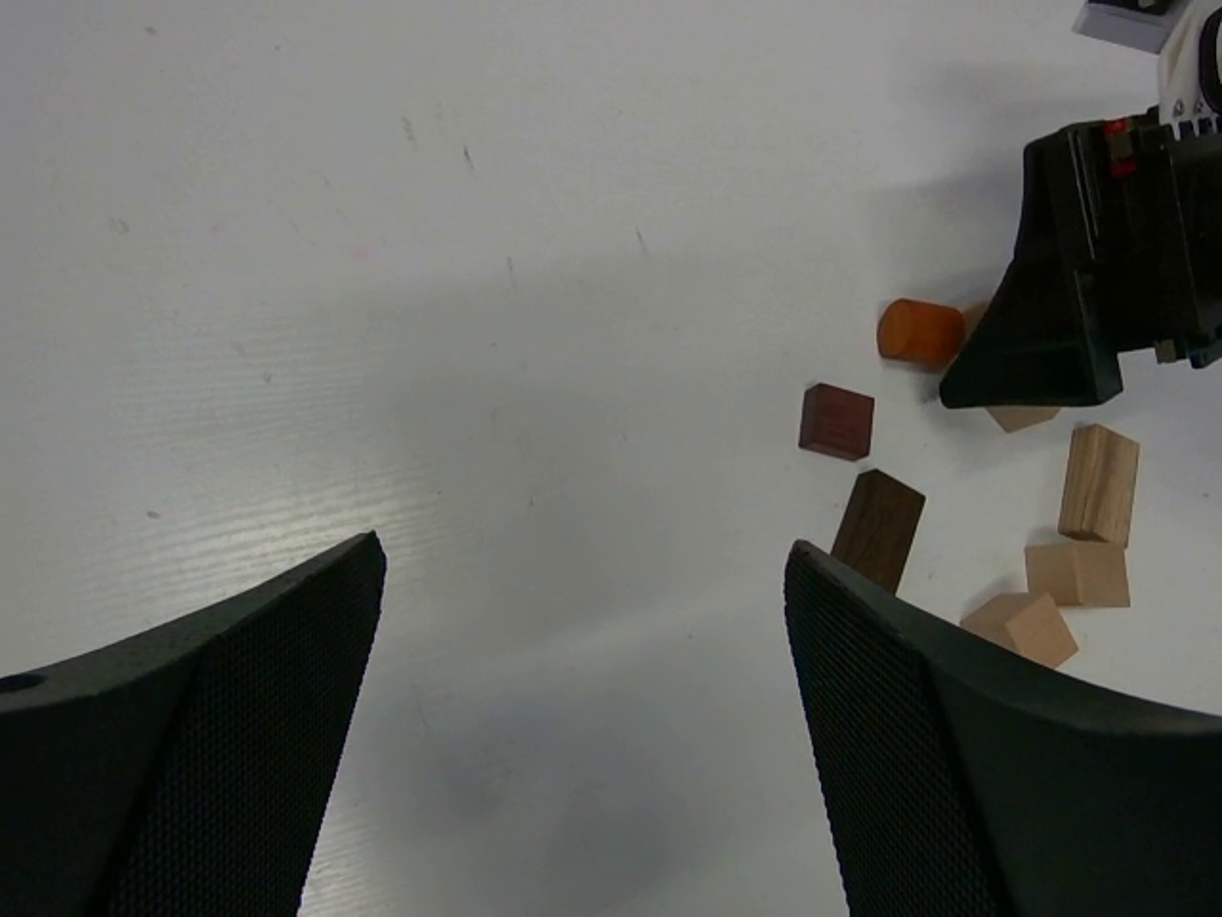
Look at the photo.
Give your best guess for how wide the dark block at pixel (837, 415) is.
about 3.2 cm
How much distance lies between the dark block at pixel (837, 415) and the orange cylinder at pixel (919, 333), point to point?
about 5.9 cm
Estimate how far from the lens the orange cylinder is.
about 35.1 cm
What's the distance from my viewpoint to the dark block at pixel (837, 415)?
about 34.0 cm
